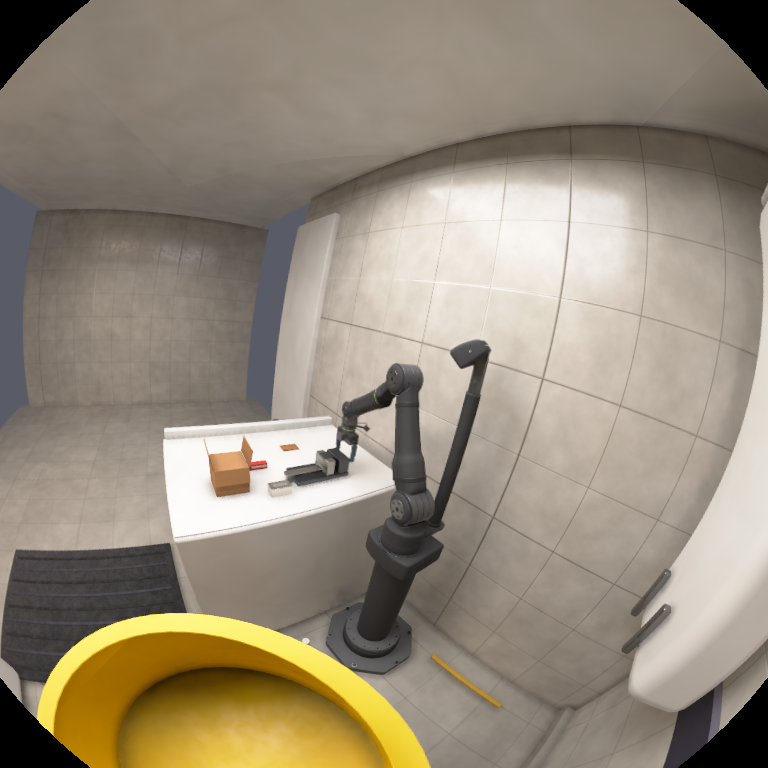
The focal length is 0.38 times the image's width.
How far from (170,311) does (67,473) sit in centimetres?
242.6

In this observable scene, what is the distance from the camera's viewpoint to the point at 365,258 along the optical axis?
1.674 meters

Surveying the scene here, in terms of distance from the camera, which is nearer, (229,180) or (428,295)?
(428,295)

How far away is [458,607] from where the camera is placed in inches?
45.80

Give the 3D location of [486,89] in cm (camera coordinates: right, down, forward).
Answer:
(39.5, -113.5, 65.7)

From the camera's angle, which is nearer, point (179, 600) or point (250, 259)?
point (179, 600)

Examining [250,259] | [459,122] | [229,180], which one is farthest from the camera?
[250,259]

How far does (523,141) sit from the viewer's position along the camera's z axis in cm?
85.8

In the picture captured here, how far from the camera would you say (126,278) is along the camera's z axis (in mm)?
2500

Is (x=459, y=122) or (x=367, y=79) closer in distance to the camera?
(x=367, y=79)

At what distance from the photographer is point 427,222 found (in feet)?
4.271

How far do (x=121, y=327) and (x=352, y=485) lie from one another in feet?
12.271

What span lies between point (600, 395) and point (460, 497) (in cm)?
73.2

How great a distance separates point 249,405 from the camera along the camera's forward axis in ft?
13.194

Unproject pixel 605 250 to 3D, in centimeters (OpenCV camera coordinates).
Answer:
(75.2, -45.3, 71.5)

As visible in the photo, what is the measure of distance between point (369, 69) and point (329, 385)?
1.843m

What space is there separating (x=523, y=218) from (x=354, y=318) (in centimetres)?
113.4

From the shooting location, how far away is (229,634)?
0.224 meters

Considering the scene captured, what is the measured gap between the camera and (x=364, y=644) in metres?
1.009

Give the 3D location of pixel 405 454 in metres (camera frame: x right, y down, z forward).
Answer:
(0.067, 0.220, 0.891)

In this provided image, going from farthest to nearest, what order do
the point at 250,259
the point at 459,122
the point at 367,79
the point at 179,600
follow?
1. the point at 250,259
2. the point at 179,600
3. the point at 459,122
4. the point at 367,79

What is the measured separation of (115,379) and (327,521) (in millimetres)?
3808

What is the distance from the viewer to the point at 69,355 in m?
2.168
